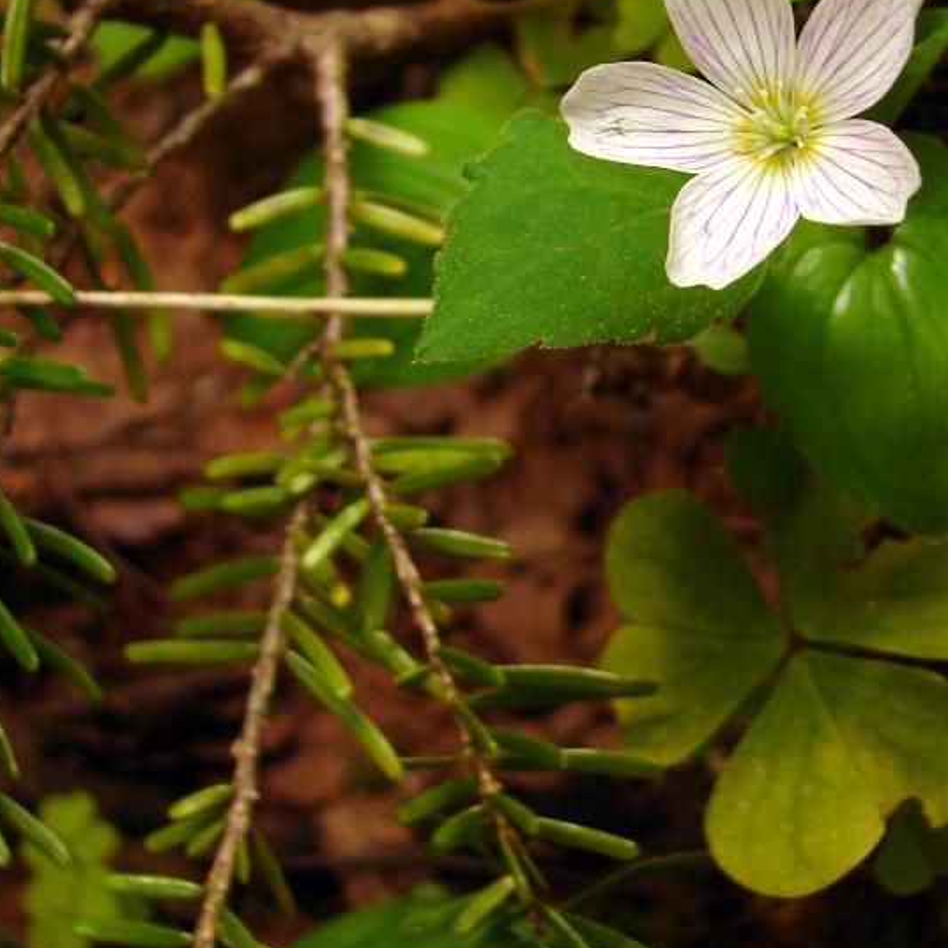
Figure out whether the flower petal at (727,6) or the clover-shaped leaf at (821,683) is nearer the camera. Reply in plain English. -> Going with the flower petal.
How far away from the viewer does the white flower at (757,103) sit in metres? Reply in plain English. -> That's 0.10 m.
